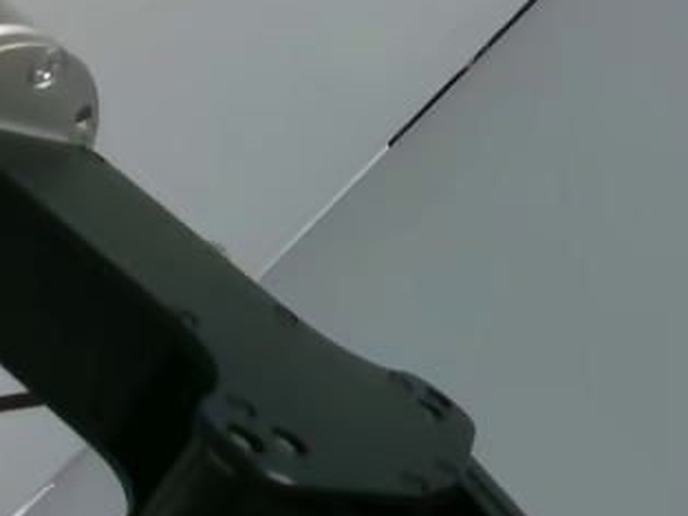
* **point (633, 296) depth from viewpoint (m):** 0.750
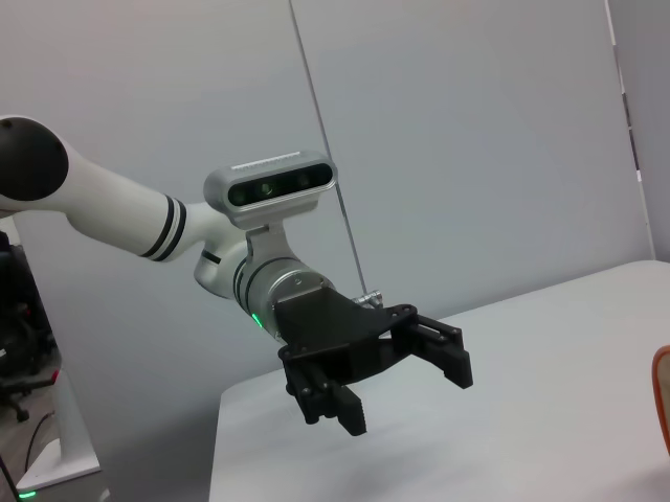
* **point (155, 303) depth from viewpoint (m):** 0.867
